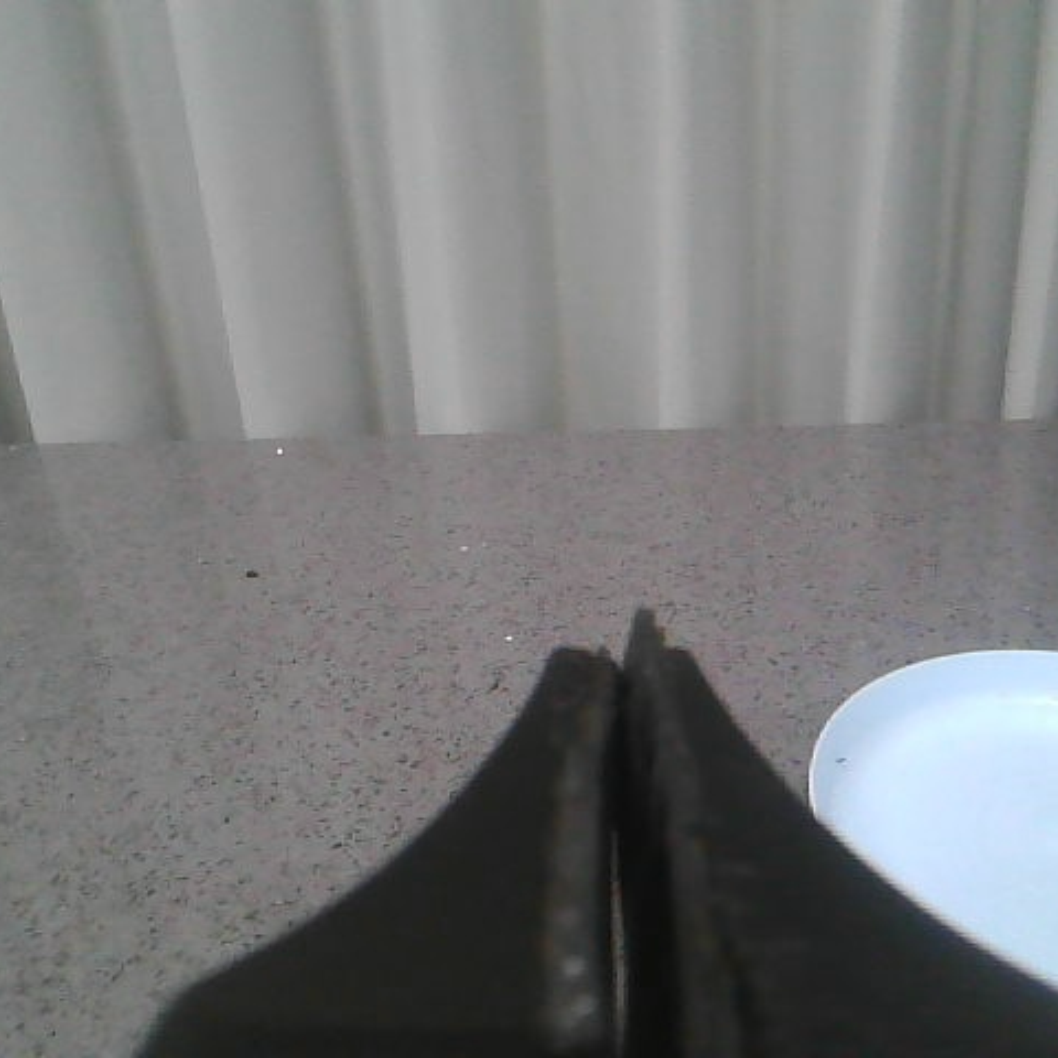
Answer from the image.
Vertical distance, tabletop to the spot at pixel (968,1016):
219 millimetres.
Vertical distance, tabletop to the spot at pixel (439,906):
219 millimetres.
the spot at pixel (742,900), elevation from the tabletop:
216 millimetres.
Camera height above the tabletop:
270 millimetres.
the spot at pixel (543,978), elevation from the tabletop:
220 millimetres.
